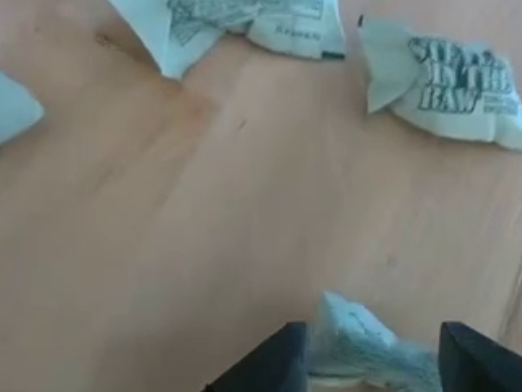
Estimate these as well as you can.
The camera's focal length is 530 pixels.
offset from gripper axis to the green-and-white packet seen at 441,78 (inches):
right: 0.6 / up: 2.0
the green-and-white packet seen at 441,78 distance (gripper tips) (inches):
2.7
